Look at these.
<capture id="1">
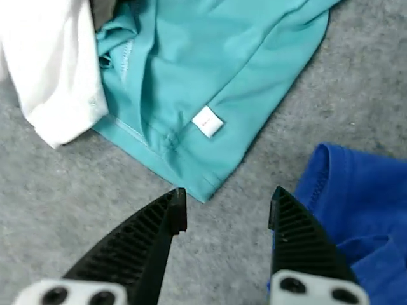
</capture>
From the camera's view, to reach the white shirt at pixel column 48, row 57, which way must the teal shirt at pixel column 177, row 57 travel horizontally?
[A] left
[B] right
A
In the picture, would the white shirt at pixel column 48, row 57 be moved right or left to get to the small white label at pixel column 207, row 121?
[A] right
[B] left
A
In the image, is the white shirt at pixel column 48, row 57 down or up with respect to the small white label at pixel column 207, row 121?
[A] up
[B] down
A
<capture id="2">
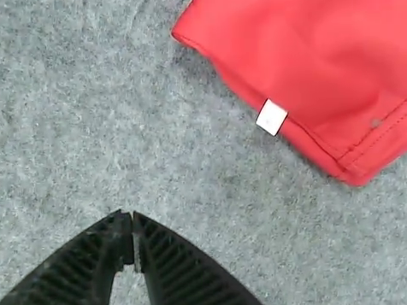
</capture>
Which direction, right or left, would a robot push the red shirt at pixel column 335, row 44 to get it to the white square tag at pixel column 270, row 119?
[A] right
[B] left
B
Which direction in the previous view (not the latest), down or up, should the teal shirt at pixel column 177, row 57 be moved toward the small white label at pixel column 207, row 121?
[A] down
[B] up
A
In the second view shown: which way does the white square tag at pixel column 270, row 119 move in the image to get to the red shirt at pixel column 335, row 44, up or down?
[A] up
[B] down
A
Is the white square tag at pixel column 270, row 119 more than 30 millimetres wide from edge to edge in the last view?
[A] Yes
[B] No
B
